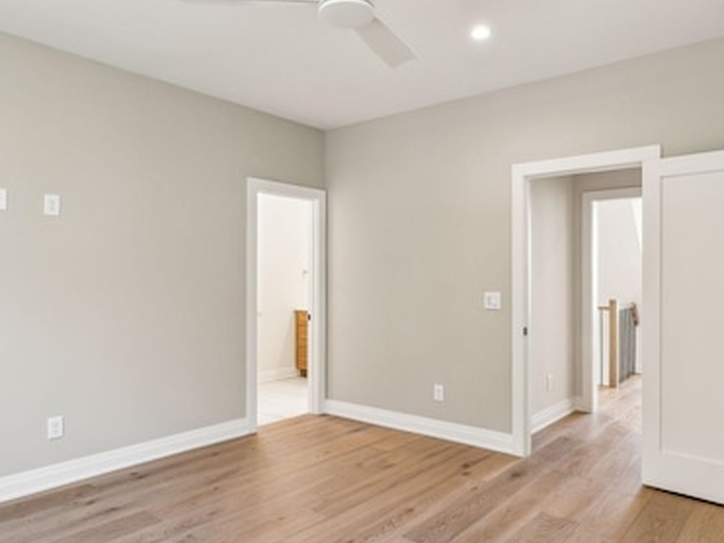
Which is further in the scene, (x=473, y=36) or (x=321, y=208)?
(x=321, y=208)

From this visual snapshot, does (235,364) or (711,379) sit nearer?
(711,379)

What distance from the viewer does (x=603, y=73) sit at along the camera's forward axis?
354 centimetres

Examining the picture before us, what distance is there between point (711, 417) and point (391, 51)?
2610 mm

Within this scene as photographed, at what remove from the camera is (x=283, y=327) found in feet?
24.2

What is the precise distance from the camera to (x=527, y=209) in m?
3.91

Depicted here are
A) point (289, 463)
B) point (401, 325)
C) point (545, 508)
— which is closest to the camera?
point (545, 508)

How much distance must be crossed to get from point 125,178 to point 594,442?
394 centimetres

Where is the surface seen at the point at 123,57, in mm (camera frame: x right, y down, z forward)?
(-1492, -1339, 3621)

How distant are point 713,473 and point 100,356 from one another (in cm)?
380

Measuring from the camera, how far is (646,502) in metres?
2.97

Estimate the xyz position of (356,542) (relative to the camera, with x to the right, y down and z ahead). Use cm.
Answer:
(-2, 133, 261)

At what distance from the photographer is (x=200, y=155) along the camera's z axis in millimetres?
4215

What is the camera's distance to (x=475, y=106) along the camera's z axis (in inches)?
165

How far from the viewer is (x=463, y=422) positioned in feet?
13.8

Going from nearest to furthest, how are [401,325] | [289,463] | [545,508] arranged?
[545,508] → [289,463] → [401,325]

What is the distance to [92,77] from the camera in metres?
3.67

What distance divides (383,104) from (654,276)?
8.01 feet

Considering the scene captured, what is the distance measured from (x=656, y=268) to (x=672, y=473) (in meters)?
1.22

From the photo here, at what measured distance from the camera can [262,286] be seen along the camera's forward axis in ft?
23.4

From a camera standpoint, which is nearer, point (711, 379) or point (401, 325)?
point (711, 379)

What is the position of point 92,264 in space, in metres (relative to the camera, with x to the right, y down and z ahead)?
(-1.72, -0.03, 3.62)

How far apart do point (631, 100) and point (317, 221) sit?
9.21 feet
